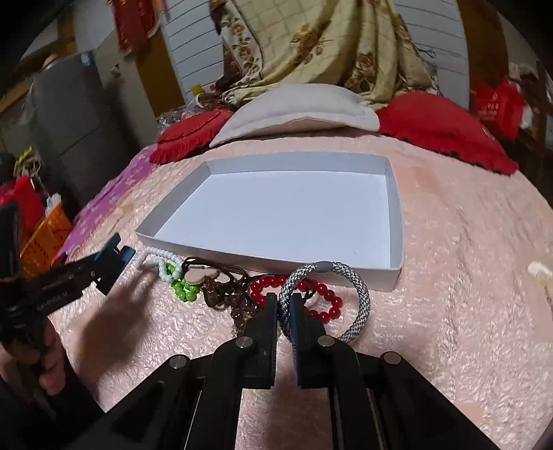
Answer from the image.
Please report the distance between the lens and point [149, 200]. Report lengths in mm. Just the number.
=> 410
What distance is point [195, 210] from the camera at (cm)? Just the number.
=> 32.0
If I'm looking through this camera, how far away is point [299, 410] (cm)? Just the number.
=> 11.7
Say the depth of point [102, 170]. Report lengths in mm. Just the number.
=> 1033
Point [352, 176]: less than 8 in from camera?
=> no
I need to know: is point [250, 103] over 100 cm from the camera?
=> no
